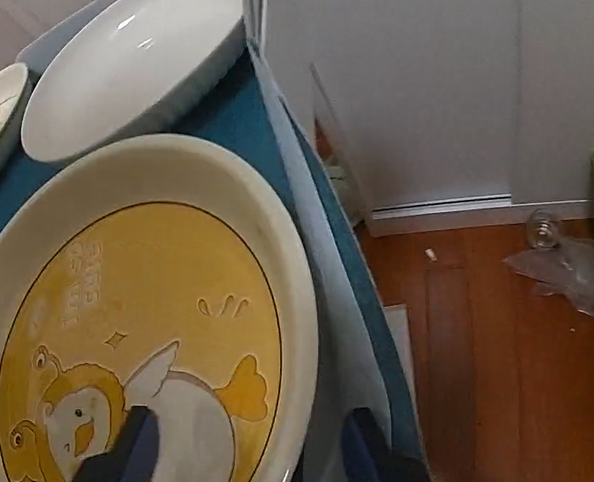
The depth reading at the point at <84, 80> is 25.4 cm.
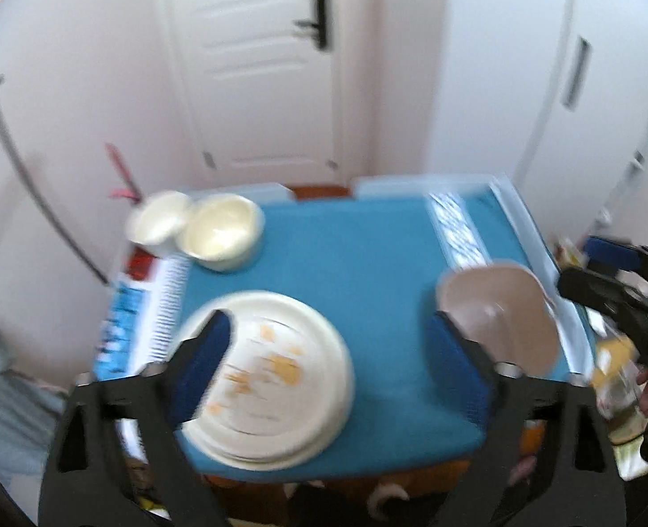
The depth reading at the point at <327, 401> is 22.5 cm.
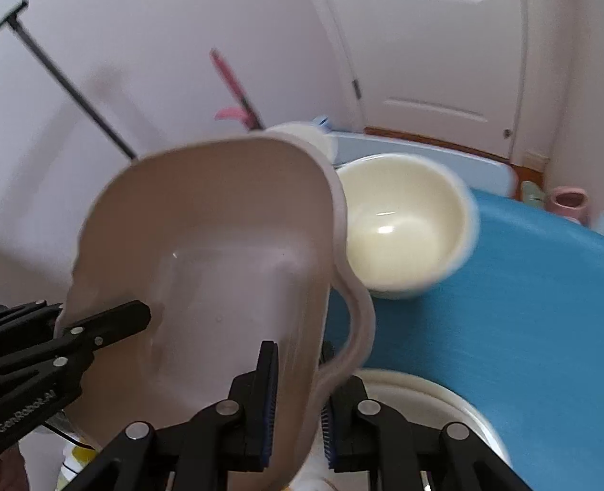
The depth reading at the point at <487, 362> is 14.6 cm.
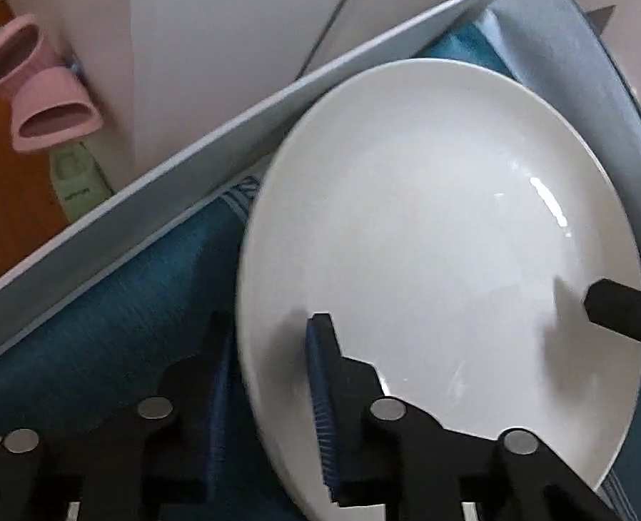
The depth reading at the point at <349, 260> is 13.9 cm.
